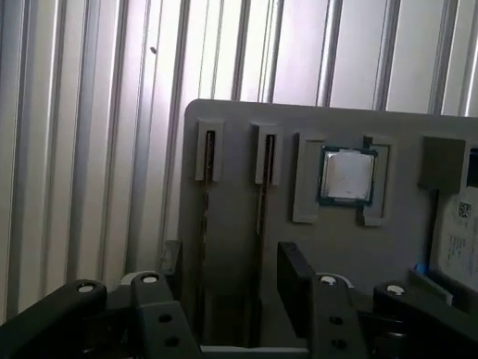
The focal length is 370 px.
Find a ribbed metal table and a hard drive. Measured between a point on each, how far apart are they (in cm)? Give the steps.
Ribbed metal table: pixel (93, 109), depth ≈ 24.3 cm
Hard drive: pixel (467, 221), depth ≈ 21.5 cm
Gap in the image plane ≈ 24.0 cm
Depth gap = 24.3 - 21.5 = 2.8 cm
Total distance = √(gap in the image plane² + depth gap²) = √(24.0² + 2.8²) = 24.2 cm
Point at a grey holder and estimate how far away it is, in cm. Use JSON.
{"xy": [235, 121], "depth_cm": 23.7}
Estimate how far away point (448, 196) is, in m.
0.231
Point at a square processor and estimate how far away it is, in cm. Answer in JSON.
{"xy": [346, 175], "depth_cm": 23.2}
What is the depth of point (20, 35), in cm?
23.7
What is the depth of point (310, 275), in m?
0.114
